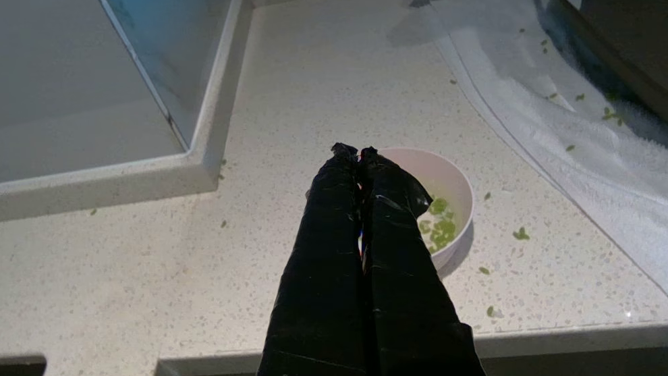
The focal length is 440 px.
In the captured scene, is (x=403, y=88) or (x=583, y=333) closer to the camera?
(x=583, y=333)

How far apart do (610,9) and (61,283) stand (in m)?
0.515

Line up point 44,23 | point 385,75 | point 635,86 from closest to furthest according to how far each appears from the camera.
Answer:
point 44,23 → point 635,86 → point 385,75

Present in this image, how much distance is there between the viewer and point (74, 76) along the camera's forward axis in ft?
0.963

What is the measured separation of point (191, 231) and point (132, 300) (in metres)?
0.075

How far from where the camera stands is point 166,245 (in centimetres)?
37.7

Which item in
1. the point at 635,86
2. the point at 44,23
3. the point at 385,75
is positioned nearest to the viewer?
the point at 44,23

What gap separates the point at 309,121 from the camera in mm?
455

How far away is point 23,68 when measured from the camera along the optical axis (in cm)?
28.6

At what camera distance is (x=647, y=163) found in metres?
0.342

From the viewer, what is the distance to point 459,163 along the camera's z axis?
0.384m

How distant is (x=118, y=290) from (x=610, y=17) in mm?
460

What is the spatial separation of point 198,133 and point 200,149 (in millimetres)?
23

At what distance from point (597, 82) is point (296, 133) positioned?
279mm

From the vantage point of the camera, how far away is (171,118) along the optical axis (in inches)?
13.21

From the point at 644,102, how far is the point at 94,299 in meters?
0.487

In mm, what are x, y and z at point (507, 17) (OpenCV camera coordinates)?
(187, -185, 488)

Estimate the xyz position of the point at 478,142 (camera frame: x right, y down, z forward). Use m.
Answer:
(0.127, -0.040, 0.396)

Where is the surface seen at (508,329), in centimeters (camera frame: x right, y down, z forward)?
(11.4, 9.3, 28.8)

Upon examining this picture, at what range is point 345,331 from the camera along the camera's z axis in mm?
76

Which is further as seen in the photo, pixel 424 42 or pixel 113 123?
pixel 424 42

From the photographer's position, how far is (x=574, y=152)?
14.36 inches
